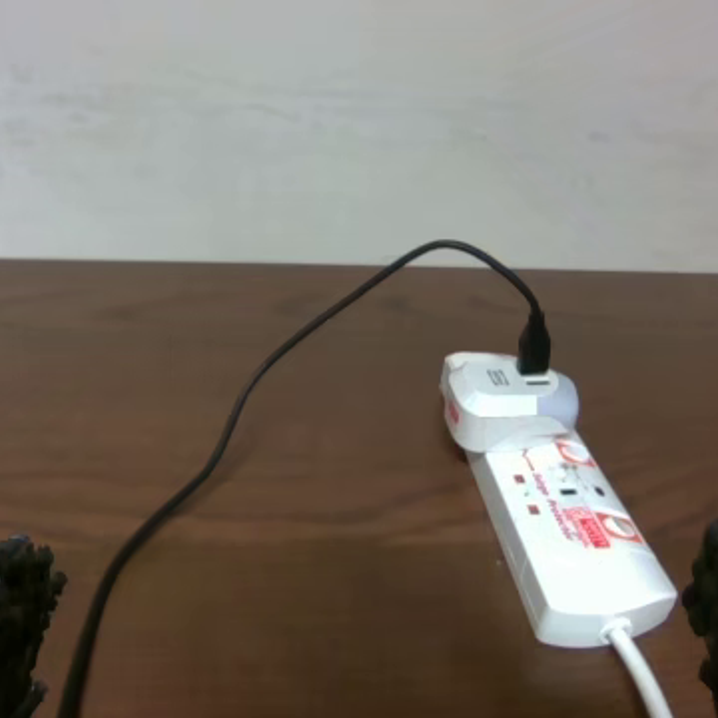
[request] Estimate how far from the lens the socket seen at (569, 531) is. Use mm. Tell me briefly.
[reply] Roughly 302 millimeters from the viewpoint.
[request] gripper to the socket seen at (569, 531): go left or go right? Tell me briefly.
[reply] Hmm, right.
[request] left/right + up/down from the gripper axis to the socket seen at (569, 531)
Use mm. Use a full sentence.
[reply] The gripper should go 100 millimeters to the right and 129 millimeters down.
